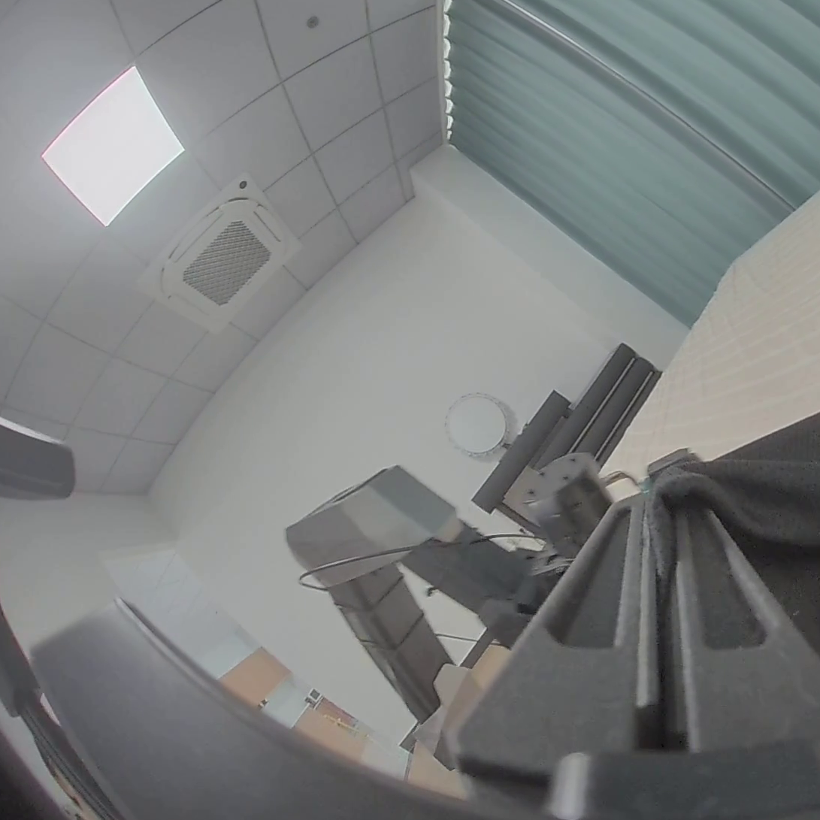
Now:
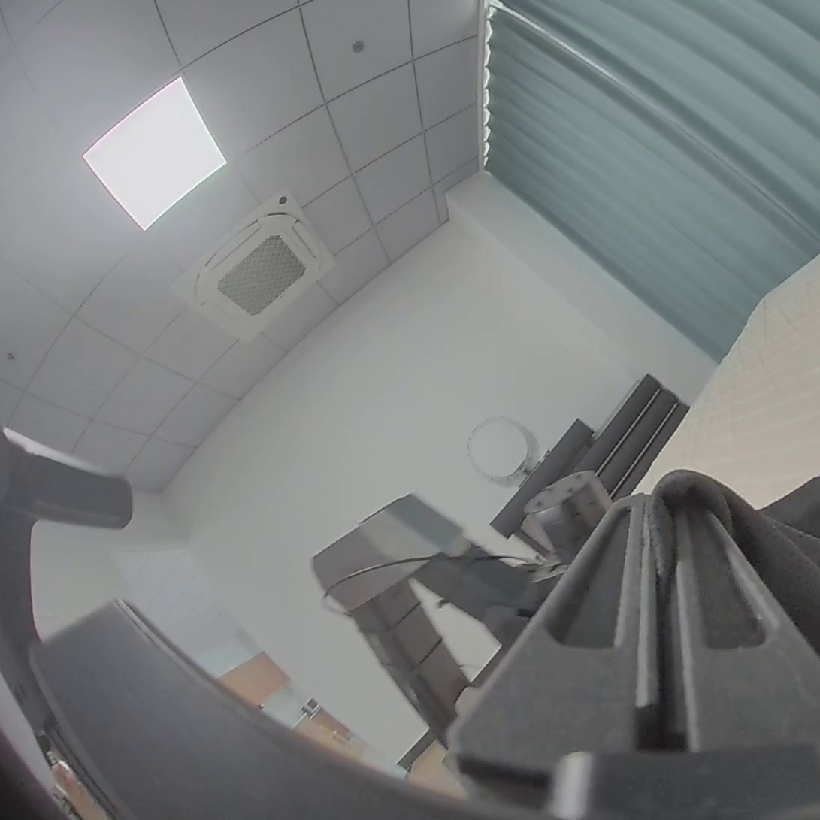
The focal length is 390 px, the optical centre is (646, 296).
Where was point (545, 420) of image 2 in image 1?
[522, 394]
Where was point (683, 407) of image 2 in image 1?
[657, 374]
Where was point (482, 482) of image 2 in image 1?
[461, 458]
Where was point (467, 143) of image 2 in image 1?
[429, 117]
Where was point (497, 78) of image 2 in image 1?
[458, 48]
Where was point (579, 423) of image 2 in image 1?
[556, 395]
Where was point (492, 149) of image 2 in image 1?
[455, 121]
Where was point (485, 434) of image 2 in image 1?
[461, 411]
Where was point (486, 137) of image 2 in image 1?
[449, 109]
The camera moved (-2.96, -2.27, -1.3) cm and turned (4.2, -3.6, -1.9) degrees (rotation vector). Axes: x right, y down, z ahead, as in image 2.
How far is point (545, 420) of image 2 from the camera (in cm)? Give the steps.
In image 1: (522, 394)
Lens distortion: small
Without the rotation = (522, 394) rotated by (-4.2, 3.6, 1.9) degrees = (543, 419)
Shift in x = 543 - 545 = -2 px, too small to triangulate
Depth ≈ 311.1 cm
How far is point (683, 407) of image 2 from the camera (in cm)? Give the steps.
In image 1: (657, 374)
Lens distortion: small
Without the rotation = (657, 374) rotated by (-4.2, 3.6, 1.9) degrees = (679, 405)
Shift in x = 679 - 683 = -4 px, too small to triangulate
Depth ≈ 312.6 cm
